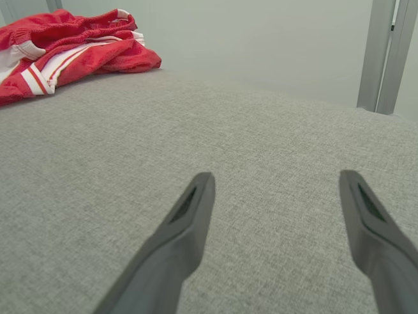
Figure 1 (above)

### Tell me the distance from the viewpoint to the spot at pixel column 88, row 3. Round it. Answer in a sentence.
I'd estimate 100 centimeters.

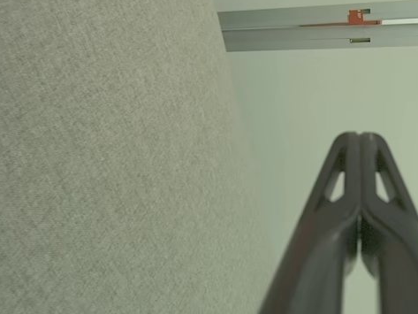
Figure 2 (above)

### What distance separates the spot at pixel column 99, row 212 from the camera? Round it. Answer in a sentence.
I'd say 25 centimeters.

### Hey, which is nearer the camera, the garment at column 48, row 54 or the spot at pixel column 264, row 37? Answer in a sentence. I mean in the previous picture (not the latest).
The garment at column 48, row 54 is in front.

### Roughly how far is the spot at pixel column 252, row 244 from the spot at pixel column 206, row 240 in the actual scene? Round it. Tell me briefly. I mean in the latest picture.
About 12 centimeters apart.

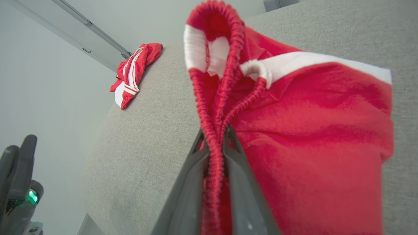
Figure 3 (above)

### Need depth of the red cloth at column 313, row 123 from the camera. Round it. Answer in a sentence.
Its depth is about 13 centimeters.

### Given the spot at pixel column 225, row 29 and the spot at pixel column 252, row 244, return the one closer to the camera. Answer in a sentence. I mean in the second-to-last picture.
It's the spot at pixel column 252, row 244.

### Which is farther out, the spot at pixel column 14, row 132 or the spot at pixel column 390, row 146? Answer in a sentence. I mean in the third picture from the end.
The spot at pixel column 14, row 132 is further away.

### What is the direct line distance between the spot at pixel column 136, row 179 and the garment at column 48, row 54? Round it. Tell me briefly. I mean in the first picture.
Looks like 26 centimeters.

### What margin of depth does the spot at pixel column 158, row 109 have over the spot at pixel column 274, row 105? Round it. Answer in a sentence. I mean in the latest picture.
The spot at pixel column 158, row 109 is farther by 19 centimeters.

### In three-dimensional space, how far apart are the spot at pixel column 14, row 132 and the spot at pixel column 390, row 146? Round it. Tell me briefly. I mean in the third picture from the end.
About 30 centimeters, straight-line.

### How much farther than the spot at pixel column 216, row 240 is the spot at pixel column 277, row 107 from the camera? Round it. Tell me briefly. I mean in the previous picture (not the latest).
Around 43 centimeters, I think.

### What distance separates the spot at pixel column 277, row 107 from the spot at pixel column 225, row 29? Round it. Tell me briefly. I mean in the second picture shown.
~17 centimeters

